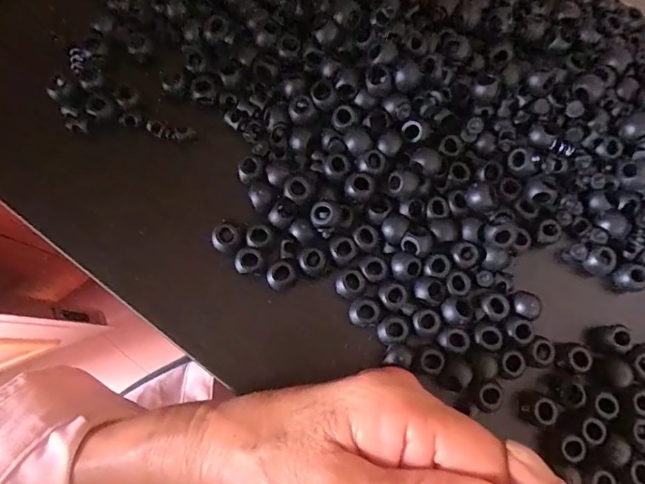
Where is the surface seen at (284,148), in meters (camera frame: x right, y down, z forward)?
(-0.020, -0.050, 0.239)

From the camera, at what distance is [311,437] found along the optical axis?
0.149m

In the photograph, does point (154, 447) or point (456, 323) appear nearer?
point (154, 447)

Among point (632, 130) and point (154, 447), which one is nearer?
point (154, 447)

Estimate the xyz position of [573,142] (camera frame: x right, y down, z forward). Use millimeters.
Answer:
(132, -53, 235)

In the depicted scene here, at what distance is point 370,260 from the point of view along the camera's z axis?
0.737 feet

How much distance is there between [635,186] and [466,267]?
0.096m

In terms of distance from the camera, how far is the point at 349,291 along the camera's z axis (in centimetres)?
22.3

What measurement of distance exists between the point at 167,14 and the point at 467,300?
22.6 cm

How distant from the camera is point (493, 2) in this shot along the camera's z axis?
25.0 centimetres

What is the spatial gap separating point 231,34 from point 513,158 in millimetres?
167

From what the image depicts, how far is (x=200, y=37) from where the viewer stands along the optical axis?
9.74 inches

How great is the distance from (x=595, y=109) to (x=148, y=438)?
26.5 centimetres

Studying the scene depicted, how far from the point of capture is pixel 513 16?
24.9 cm

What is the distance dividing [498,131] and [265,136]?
0.408ft

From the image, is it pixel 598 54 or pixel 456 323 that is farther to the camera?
pixel 598 54

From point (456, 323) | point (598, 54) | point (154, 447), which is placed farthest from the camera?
point (598, 54)

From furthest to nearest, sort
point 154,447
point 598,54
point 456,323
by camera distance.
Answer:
point 598,54, point 456,323, point 154,447

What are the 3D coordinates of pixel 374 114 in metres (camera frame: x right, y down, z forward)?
(0.027, -0.065, 0.229)

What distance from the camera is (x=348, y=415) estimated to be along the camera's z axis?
150 millimetres

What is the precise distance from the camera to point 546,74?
238 mm

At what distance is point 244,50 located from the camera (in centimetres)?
24.6

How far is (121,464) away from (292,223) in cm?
12.6
